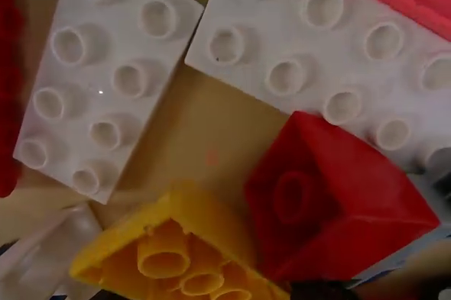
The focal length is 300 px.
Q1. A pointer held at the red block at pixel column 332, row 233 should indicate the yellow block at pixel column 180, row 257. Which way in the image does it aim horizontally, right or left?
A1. left

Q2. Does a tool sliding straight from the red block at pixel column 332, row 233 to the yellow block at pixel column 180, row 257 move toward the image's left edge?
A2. yes

